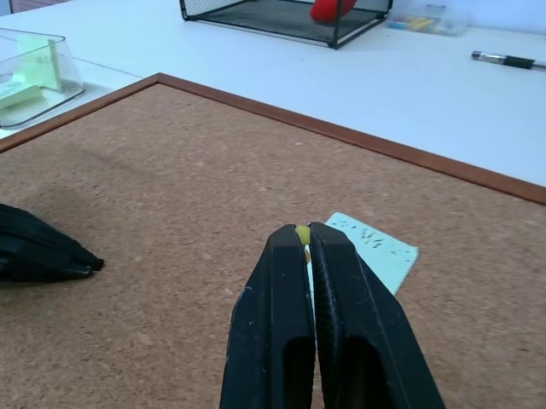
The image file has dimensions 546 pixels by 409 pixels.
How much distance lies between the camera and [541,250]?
6.74 inches

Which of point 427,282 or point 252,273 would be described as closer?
point 252,273

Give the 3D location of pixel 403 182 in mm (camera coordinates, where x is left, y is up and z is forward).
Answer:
(-87, 14, 216)

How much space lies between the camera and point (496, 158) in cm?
24.5

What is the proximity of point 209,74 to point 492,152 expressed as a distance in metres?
0.29

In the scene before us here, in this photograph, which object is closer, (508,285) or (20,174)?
(508,285)

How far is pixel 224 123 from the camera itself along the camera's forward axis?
28.1 centimetres

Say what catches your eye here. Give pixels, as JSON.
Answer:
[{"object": "small yellow pushpin", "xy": [302, 234]}]

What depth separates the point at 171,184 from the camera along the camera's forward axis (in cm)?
22.2

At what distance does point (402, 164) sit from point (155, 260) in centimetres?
17.1

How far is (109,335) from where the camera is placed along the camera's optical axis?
0.14 m

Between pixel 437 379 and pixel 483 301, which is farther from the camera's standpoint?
pixel 483 301

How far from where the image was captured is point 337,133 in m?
0.26

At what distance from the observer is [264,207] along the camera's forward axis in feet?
0.66

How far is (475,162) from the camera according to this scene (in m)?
0.24

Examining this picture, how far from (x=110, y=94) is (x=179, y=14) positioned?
1.134ft

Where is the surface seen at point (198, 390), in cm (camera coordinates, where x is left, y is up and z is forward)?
(2.7, -7.1, 12.7)

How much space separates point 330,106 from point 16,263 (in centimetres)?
26.6
